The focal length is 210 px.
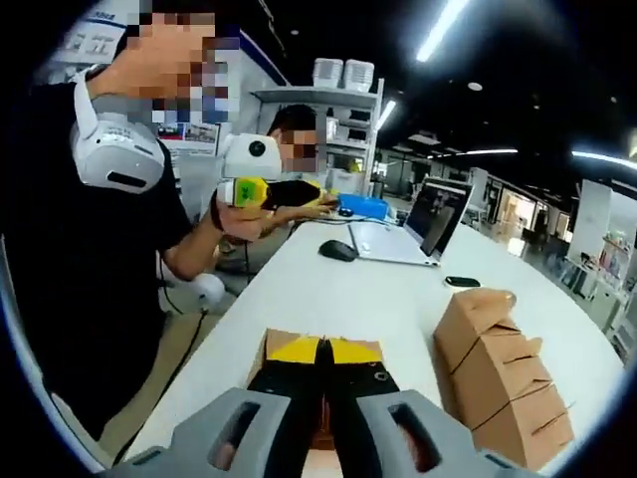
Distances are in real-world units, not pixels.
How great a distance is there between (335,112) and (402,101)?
142.7cm

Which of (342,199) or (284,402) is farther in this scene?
(342,199)

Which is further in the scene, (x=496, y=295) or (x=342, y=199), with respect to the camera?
(x=342, y=199)

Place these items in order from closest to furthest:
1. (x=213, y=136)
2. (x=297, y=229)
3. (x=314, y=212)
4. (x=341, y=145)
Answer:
(x=297, y=229), (x=314, y=212), (x=213, y=136), (x=341, y=145)

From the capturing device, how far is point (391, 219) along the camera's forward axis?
3.545ft

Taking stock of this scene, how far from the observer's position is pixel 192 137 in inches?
55.53

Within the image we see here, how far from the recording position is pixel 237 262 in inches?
32.72

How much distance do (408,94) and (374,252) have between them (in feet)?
12.387

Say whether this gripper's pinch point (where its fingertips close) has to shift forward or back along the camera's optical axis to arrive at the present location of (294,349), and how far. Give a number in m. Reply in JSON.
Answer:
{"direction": "back", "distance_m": 0.037}

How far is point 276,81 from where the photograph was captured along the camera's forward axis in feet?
8.023

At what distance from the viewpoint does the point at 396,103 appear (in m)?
3.392

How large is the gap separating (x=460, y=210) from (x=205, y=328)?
2.271ft

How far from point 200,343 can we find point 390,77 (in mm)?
3770

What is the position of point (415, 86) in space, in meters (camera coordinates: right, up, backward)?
(1.513, 2.536, -2.511)

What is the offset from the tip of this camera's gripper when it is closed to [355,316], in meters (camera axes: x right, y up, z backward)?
(0.042, -0.070, -0.201)

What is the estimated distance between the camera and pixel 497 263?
63.0 cm

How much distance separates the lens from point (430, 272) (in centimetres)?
51.2

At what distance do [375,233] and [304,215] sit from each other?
0.286 metres

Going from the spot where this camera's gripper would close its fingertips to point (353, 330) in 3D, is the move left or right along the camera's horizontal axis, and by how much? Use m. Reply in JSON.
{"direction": "right", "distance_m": 0.035}

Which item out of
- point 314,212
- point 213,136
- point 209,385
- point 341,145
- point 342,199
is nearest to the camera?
point 209,385

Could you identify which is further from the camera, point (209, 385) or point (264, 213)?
point (264, 213)

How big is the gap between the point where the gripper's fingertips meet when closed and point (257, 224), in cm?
19.8

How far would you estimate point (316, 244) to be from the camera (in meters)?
0.613

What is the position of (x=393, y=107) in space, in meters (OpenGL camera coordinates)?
(1.470, 2.795, -3.579)

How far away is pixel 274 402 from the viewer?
49mm

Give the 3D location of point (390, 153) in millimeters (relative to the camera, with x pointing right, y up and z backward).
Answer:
(1888, 2434, -5338)

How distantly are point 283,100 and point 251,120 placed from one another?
47.7 cm
